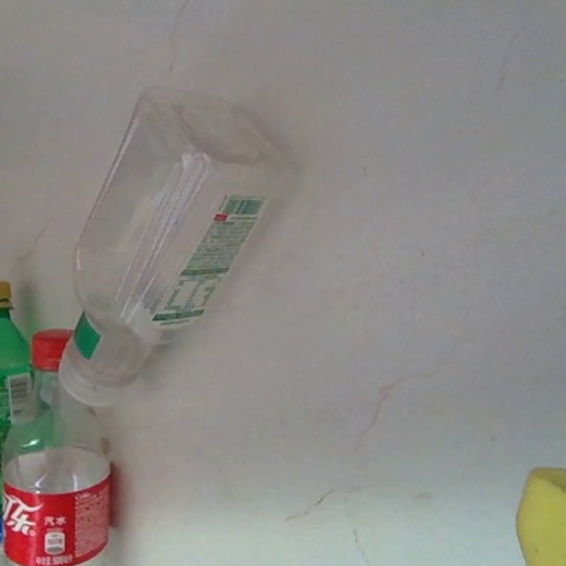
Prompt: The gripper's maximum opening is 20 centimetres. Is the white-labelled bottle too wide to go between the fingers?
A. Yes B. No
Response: B

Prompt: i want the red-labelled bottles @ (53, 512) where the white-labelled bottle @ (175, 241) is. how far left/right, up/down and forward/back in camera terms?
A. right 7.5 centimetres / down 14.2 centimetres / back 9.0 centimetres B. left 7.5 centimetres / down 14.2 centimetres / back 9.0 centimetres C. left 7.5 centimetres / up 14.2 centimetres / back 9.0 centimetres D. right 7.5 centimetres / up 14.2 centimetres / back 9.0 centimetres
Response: D

